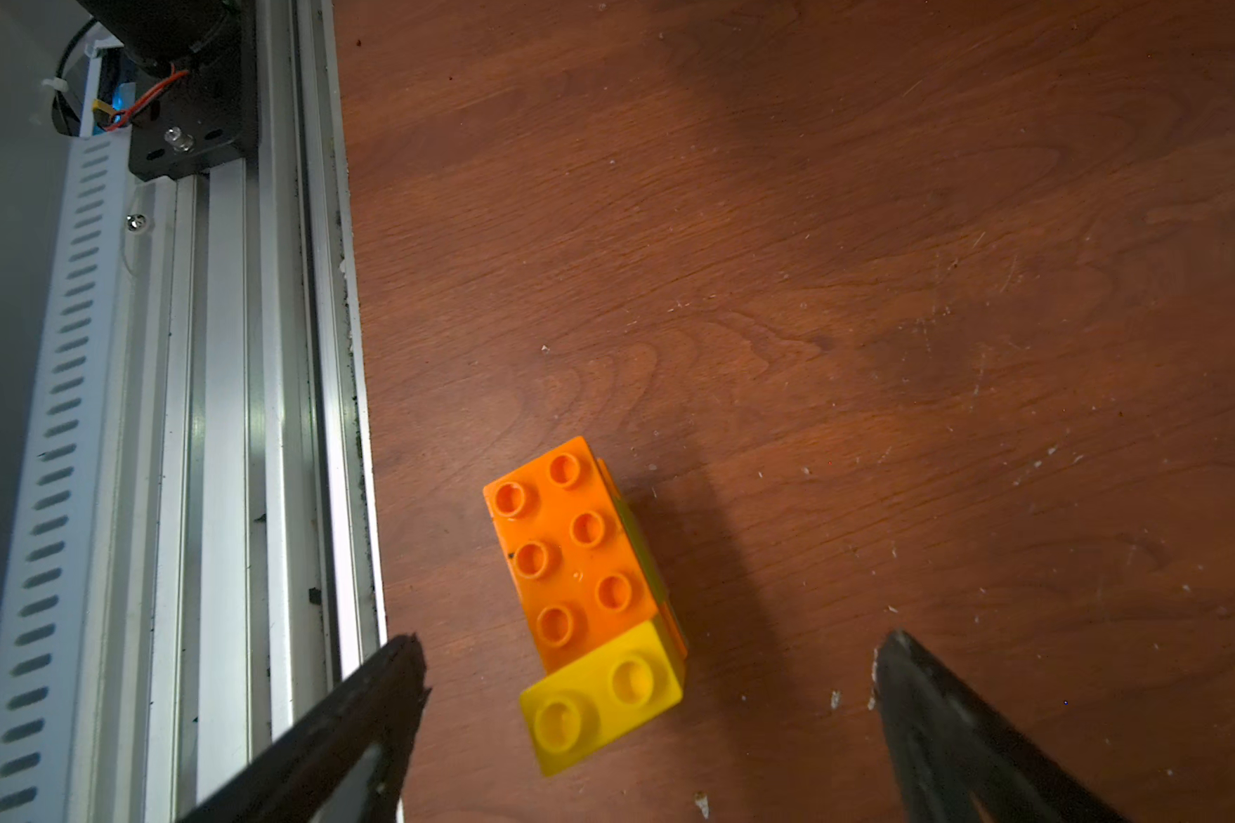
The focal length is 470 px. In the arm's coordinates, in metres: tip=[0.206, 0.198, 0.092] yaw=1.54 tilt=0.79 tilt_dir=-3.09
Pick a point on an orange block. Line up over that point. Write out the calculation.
Orange block: pixel (587, 587)
Going straight down, the gripper lands at: (659, 651)
Offset right in the picture: about -0.019 m
Offset up in the picture: about 0.012 m
Picture right, in the arm's axes = (cos(yaw), sin(yaw)) = (cos(1.54), sin(1.54)) = (0.031, 1.000)
Picture up, in the arm's axes = (-sin(yaw), cos(yaw)) = (-1.000, 0.031)
Move = offset right * picture right + offset up * picture up = -0.019 * (0.031, 1.000) + 0.012 * (-1.000, 0.031) = (-0.013, -0.019) m
Goal = tip + move = (0.206, 0.198) + (-0.013, -0.019) = (0.193, 0.179) m
Length of the move = sqrt((-0.013)^2 + (-0.019)^2) = 0.023 m
Lined up already (within 0.02 m)? 0.023 >= 0.02, so no
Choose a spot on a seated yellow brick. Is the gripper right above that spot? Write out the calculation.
Seated yellow brick: pixel (601, 695)
Going straight down, the gripper lands at: (659, 651)
Offset right in the picture: about -0.013 m
Offset up in the picture: about -0.009 m
Picture right, in the arm's axes = (cos(yaw), sin(yaw)) = (cos(1.54), sin(1.54)) = (0.031, 1.000)
Picture up, in the arm's axes = (-sin(yaw), cos(yaw)) = (-1.000, 0.031)
Move = offset right * picture right + offset up * picture up = -0.013 * (0.031, 1.000) + (-0.009) * (-1.000, 0.031) = (0.009, -0.013) m
Goal = tip + move = (0.206, 0.198) + (0.009, -0.013) = (0.215, 0.185) m
Length of the move = sqrt(0.009^2 + (-0.013)^2) = 0.016 m
Lined up (within 0.02 m)? 0.016 < 0.02, so yes
